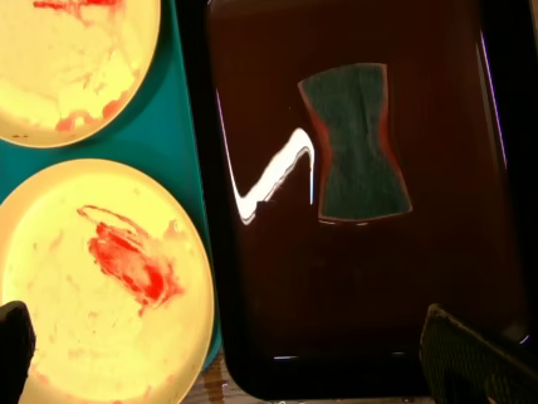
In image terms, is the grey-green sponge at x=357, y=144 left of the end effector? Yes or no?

No

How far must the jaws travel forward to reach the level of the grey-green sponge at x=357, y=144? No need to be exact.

Roughly 7 inches

